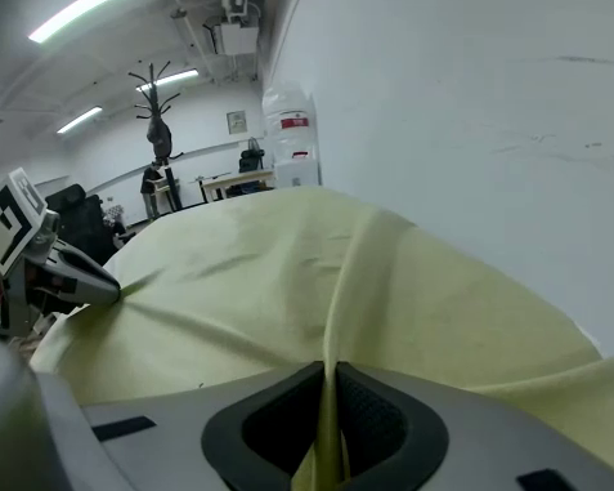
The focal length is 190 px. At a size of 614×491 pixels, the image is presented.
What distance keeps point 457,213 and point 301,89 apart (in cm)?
130.1

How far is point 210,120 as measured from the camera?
4.247m

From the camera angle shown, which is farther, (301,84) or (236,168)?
(236,168)

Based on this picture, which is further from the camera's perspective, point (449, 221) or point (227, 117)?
point (227, 117)

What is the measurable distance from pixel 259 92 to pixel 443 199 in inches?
217.65

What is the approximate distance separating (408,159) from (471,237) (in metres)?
0.286

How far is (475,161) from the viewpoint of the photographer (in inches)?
11.58

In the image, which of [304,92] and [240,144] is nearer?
[304,92]

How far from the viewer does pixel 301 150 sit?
1260 mm

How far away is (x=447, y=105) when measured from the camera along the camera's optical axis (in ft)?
1.046

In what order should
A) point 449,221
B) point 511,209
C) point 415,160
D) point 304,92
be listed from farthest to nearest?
point 304,92 → point 415,160 → point 449,221 → point 511,209

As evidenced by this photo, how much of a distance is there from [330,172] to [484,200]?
0.916 m

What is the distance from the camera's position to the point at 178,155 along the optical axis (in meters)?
4.353

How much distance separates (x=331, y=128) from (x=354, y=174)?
0.345 meters

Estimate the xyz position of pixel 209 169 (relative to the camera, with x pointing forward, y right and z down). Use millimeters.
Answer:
(4730, -2520, -1948)

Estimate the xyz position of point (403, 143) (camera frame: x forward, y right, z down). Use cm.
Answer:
(49.4, 27.0, -30.4)

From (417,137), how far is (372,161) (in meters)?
0.246

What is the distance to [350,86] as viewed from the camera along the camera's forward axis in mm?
679

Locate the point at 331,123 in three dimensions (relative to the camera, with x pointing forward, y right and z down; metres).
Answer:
(0.947, 0.112, -0.650)

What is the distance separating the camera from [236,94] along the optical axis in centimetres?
413.5

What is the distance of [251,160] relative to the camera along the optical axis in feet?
12.454

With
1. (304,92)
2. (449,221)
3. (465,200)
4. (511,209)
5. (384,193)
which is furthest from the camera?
(304,92)

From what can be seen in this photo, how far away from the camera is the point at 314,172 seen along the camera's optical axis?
1.281m
